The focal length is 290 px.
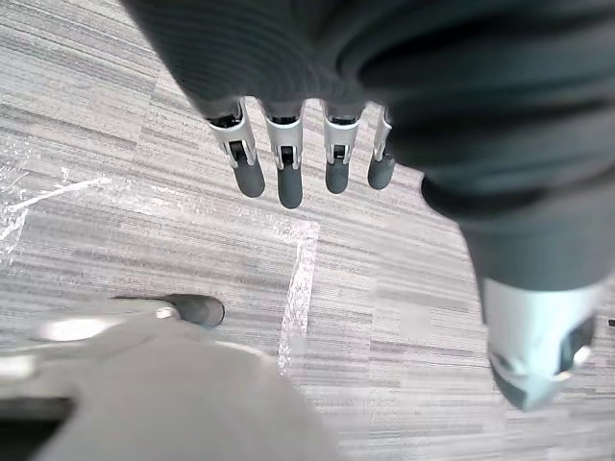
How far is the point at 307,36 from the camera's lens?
6.1cm

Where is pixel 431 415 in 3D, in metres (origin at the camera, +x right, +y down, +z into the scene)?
(0.288, 0.434, 0.717)

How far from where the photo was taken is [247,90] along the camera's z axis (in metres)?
0.082

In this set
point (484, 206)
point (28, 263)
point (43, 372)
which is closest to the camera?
point (484, 206)

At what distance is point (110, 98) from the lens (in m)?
0.500

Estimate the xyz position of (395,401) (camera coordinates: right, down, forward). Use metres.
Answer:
(0.187, 0.378, 0.677)

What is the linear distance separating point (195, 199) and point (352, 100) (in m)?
0.515

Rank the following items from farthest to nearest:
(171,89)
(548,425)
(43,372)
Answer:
(548,425), (171,89), (43,372)

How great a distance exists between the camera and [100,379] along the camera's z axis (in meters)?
0.133

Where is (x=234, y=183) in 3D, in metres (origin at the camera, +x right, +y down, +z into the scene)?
(-0.158, -0.109, 0.572)

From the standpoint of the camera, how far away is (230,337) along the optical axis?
0.540 m

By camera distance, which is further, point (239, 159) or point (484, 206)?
point (239, 159)

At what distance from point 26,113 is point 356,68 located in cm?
62.5

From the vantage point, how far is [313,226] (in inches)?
24.96

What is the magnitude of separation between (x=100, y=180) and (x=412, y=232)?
670 mm

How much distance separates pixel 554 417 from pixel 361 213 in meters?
0.931

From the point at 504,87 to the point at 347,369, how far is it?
66.4 centimetres

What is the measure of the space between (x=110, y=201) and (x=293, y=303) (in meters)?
0.373

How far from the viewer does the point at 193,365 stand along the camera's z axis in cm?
15.4

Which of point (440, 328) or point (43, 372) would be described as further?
point (440, 328)

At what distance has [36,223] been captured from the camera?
1.460 feet

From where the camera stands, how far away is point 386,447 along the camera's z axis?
0.656 m
